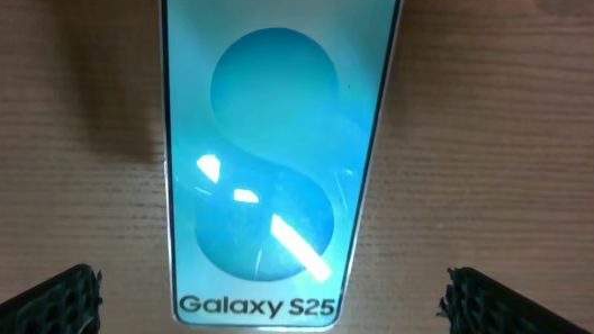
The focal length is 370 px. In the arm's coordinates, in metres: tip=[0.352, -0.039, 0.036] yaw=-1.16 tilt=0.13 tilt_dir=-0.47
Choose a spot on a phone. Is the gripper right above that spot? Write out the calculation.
Phone: pixel (280, 21)
Spot straight below the gripper: (258, 214)
Gap right in the image ≈ 0.006 m
Gap up in the image ≈ 0.064 m
Image right, in the arm's axes = (cos(yaw), sin(yaw)) = (cos(-1.16), sin(-1.16)) = (0.399, -0.917)
Image up, in the arm's axes = (-sin(yaw), cos(yaw)) = (0.917, 0.399)
Move = gap right × image right + gap up × image up = 0.006 × (0.399, -0.917) + 0.064 × (0.917, 0.399) = (0.061, 0.020) m
Goal = tip + move = (0.352, -0.039) + (0.061, 0.020) = (0.413, -0.019) m
Distance to move = √(0.061² + 0.020²) = 0.064 m
Lined up (within 0.02 m)? 0.064 ≥ 0.02, so no
